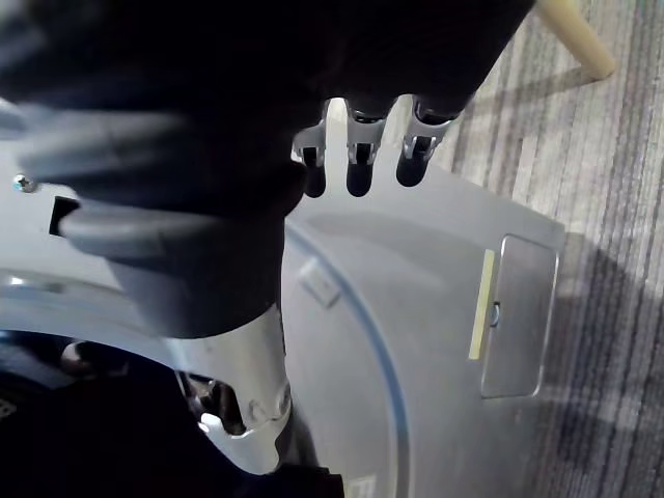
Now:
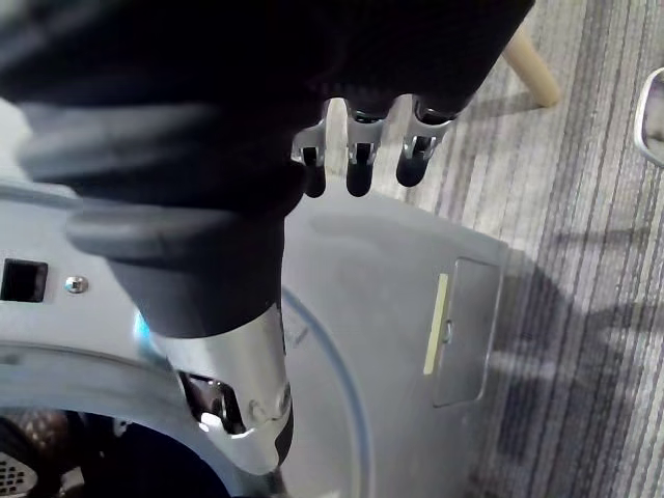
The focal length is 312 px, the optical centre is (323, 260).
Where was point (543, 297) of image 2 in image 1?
[607, 283]
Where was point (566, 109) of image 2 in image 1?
[624, 79]
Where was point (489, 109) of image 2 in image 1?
[536, 90]
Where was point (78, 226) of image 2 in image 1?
on the gripper
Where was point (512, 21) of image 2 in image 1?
on the gripper
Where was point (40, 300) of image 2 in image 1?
hidden
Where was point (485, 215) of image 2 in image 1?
[536, 198]
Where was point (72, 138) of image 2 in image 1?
on the gripper
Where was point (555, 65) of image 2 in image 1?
[607, 35]
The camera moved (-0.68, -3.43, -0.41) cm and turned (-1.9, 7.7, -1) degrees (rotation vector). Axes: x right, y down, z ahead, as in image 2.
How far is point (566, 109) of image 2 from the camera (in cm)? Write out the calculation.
Match in image 1: (624, 79)
Lens distortion: too large to triangulate
Depth by eye ≈ 50.3 cm
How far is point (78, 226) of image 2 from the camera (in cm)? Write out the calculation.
Match in image 1: it moves with the camera, so can't triangulate
Depth by eye ≈ 5.5 cm
